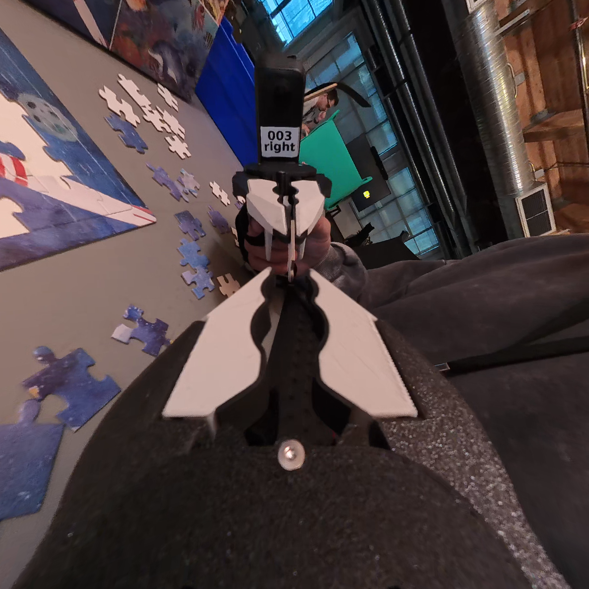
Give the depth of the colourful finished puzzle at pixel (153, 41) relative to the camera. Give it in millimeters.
Maybe 310 millimeters.
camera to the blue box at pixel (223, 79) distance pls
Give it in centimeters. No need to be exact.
45 centimeters, roughly.
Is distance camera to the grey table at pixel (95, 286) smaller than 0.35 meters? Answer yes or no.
yes
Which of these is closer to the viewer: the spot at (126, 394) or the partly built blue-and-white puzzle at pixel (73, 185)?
The spot at (126, 394).
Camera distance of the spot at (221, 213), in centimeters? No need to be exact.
Its depth is about 34 centimeters.
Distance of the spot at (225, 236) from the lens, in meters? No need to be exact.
That's 0.32 meters.
